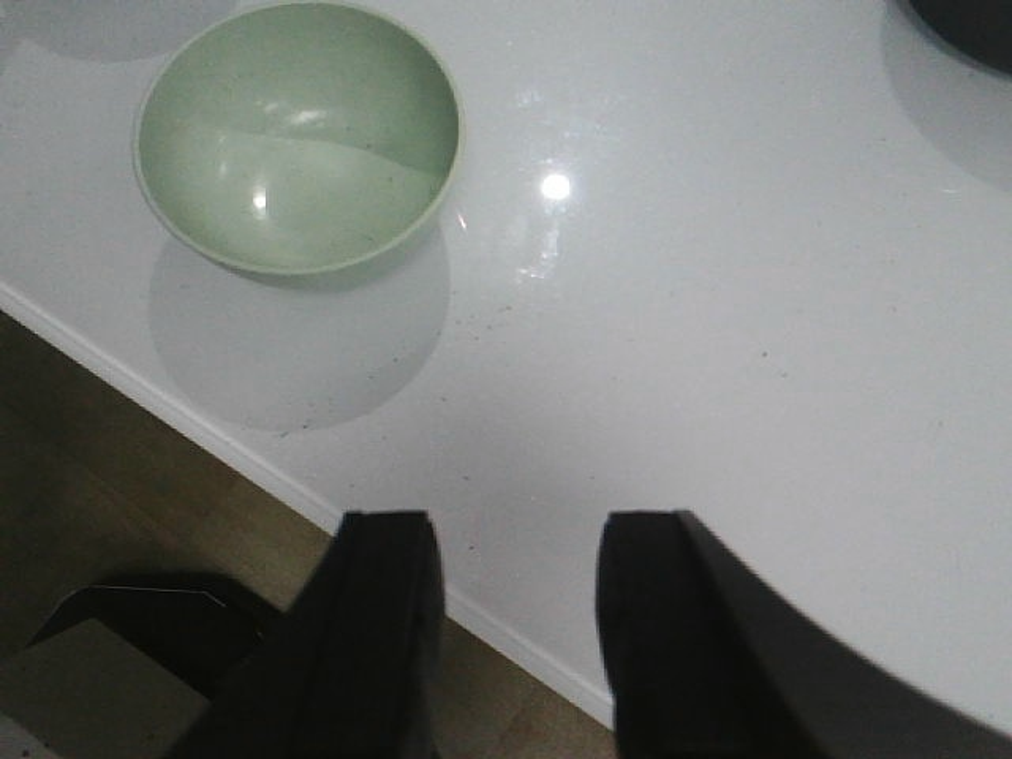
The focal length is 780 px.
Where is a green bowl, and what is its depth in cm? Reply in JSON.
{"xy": [298, 133], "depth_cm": 37.1}
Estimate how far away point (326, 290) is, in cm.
36.2
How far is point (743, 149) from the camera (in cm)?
39.6
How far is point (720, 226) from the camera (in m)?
0.38
